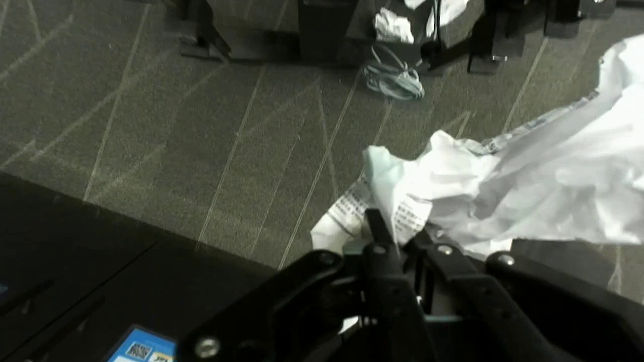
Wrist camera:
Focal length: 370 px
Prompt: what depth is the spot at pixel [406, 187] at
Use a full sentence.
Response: The distance between the lens and the spot at pixel [406, 187] is 15.0cm.

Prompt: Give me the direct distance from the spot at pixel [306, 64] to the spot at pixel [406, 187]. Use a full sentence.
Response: The distance from the spot at pixel [306, 64] to the spot at pixel [406, 187] is 78.9cm.

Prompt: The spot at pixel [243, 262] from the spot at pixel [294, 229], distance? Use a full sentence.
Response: The spot at pixel [243, 262] and the spot at pixel [294, 229] sit about 15.4cm from each other.

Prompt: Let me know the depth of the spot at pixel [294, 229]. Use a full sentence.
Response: Relative to the camera, the spot at pixel [294, 229] sits at a depth of 96.7cm.

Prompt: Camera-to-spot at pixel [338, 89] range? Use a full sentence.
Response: The camera is separated from the spot at pixel [338, 89] by 91.9cm.

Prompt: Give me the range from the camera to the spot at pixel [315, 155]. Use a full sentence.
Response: Measured from the camera, the spot at pixel [315, 155] is 94.2cm away.

